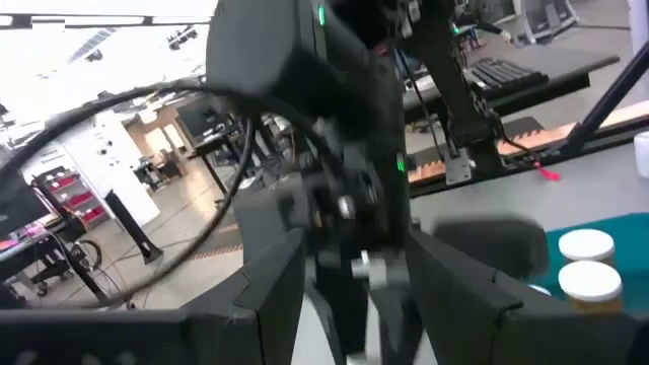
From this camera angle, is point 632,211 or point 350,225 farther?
point 632,211

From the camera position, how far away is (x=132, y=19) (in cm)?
344.6

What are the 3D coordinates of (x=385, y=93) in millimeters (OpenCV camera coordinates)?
(34, -54, 192)

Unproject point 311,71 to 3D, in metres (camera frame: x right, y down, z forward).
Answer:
(-0.007, -0.049, 0.142)

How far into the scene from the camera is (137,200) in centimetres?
469.7

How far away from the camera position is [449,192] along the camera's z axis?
666 mm

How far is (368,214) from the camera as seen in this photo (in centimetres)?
16.6

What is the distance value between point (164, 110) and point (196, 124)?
142.3 centimetres

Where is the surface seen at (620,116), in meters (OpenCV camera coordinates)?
(0.550, -0.130, 0.610)

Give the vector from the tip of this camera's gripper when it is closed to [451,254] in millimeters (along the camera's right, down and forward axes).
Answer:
(22, -1, -26)

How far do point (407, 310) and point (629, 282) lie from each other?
333mm

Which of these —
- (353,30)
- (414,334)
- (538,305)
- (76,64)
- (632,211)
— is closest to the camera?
(538,305)

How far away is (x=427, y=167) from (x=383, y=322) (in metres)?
0.66

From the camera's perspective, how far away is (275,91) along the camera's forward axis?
14.0 centimetres

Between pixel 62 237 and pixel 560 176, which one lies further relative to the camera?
pixel 62 237

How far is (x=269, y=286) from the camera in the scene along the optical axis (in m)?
0.07

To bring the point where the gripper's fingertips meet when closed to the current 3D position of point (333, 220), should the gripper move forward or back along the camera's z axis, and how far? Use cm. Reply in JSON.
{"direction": "forward", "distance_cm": 3.7}

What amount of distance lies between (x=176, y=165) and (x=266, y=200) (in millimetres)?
5373

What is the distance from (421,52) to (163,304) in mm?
2888

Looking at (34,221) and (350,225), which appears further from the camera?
(34,221)

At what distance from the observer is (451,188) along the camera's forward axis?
2.209 ft

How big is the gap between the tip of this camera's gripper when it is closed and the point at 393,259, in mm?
71

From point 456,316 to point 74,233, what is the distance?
347.7 centimetres

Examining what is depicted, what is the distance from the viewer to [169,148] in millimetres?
4932

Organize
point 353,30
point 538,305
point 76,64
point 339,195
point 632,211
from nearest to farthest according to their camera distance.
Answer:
1. point 538,305
2. point 339,195
3. point 353,30
4. point 632,211
5. point 76,64

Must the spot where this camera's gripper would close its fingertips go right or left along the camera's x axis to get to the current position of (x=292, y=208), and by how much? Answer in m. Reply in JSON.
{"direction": "left", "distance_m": 0.025}

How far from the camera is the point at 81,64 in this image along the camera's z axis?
13.895ft
